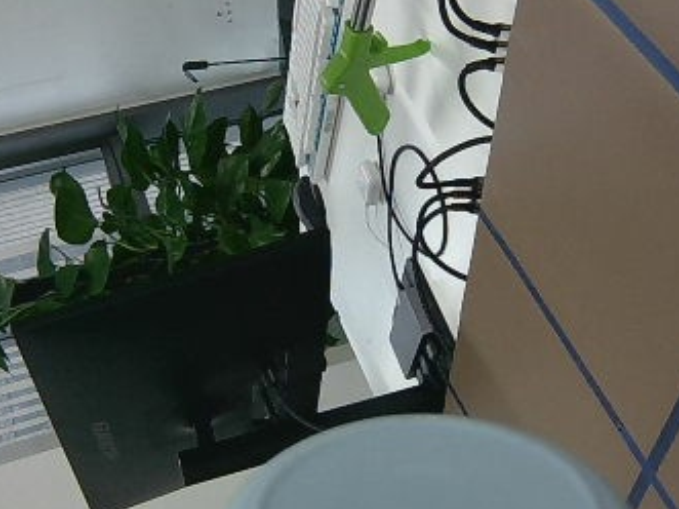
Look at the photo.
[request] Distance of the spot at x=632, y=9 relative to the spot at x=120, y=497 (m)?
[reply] about 0.924 metres
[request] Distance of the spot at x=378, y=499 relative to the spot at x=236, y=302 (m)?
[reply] about 0.845 metres
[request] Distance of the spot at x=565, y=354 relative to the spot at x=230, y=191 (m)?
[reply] about 2.364 metres
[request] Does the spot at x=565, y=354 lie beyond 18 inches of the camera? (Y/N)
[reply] Y
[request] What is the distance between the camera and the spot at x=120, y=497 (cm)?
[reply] about 118.8 centimetres
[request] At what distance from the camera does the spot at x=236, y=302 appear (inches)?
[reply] about 37.9 inches
